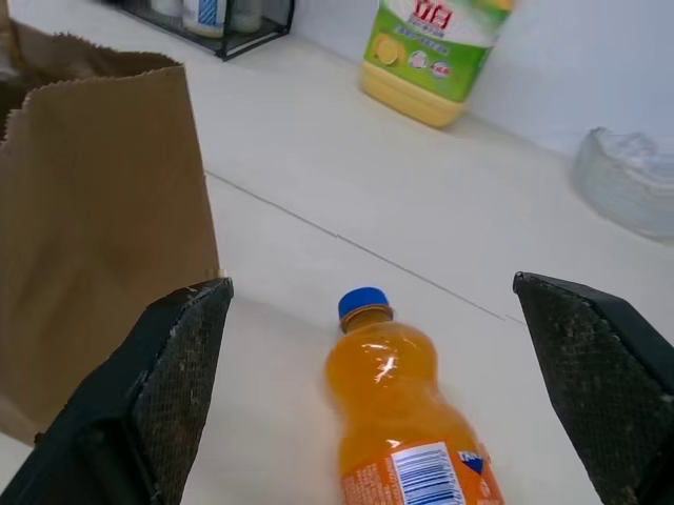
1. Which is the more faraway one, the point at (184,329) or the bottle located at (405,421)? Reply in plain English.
That's the bottle located at (405,421).
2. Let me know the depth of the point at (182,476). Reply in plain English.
Looks like 2.7 inches.
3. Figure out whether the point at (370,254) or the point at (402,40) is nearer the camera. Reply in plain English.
It's the point at (370,254).
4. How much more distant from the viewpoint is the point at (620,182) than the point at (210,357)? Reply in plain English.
Depth difference is 15.1 inches.
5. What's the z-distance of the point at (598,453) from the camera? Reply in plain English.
2.8 inches.
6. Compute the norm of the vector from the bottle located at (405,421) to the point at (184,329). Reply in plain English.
Close to 4.8 inches.
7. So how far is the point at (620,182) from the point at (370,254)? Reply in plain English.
Around 13.8 inches, point to point.
